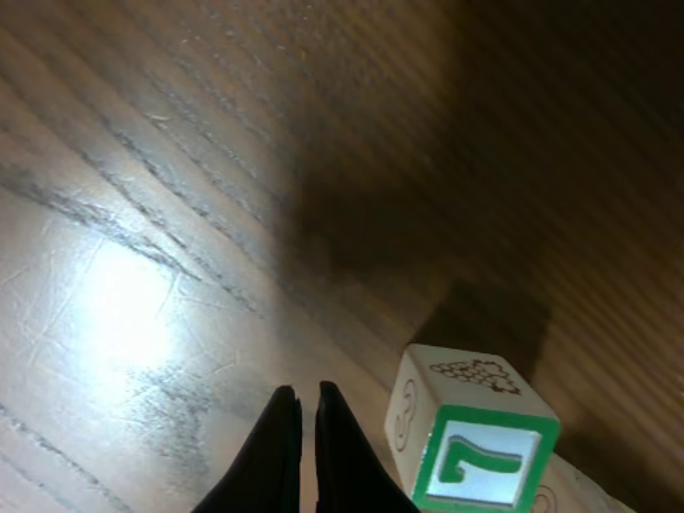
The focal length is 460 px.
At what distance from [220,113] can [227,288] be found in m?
0.046

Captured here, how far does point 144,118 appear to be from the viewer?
110mm

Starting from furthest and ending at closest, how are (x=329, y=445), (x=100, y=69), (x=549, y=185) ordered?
(x=549, y=185)
(x=100, y=69)
(x=329, y=445)

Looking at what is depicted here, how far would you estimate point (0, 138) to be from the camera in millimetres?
107

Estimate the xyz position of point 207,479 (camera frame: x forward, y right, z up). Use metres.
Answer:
(0.141, -0.042, -0.070)

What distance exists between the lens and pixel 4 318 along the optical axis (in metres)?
0.120

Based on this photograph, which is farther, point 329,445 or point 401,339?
point 401,339

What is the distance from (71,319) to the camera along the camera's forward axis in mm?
122

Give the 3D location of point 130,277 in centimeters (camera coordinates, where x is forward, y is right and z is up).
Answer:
(12.1, -5.8, -0.6)

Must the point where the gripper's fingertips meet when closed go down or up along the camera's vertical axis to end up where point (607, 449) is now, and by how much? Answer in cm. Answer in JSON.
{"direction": "down", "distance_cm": 2.6}

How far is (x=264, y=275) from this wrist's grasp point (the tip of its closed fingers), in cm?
4.4

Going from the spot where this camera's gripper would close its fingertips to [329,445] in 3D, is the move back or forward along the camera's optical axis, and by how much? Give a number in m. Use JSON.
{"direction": "back", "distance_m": 0.026}

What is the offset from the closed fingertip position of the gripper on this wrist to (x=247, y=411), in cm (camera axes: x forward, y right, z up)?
(4.1, -1.9, -1.2)

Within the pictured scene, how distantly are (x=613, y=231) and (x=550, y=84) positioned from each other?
0.144ft

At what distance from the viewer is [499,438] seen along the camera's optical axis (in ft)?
0.357

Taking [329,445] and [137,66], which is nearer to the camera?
[329,445]

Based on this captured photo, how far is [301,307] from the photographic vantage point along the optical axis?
0.129 meters

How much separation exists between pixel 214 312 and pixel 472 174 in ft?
0.258

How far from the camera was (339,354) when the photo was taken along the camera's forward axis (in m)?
0.134

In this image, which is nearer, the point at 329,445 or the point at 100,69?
the point at 329,445

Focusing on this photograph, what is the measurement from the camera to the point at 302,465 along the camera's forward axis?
14.2 cm

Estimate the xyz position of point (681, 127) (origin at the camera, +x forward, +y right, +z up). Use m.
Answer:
(0.126, 0.087, 0.033)

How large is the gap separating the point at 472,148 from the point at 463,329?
0.051 m

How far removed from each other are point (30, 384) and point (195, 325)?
0.053 metres

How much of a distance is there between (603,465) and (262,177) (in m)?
0.139

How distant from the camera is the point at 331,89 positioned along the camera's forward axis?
4.47 inches

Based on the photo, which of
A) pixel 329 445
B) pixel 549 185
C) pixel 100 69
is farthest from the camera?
pixel 549 185
